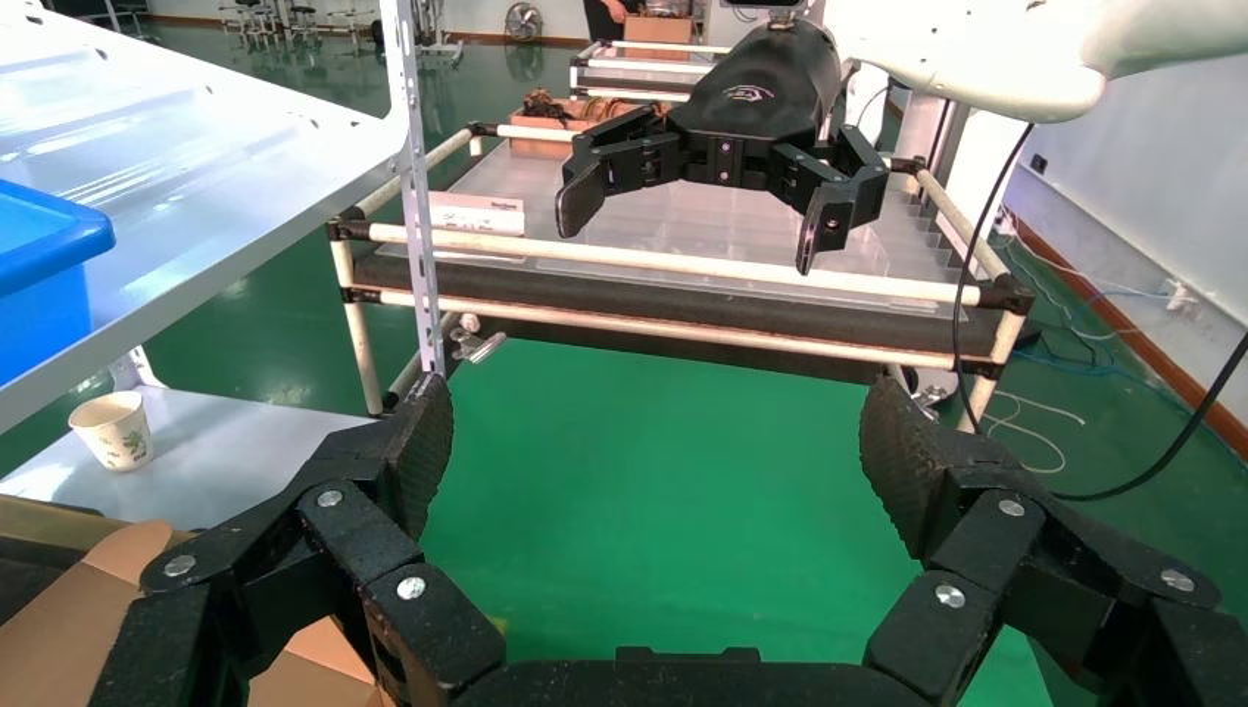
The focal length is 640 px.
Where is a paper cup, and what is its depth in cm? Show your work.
Position in the image: (111, 419)
Endpoints: (102, 397), (120, 470)
Apparent size = √((120 - 102)² + (470 - 397)²) = 75 px
Real size ≈ 9.4 cm
Depth = focal length · real size / apparent size = 640 · 9.4 / 75 = 80.2 cm
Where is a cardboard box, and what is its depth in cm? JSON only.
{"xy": [58, 637], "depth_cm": 39.8}
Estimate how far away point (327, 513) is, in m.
0.103
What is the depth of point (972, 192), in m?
1.570
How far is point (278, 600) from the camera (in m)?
0.100
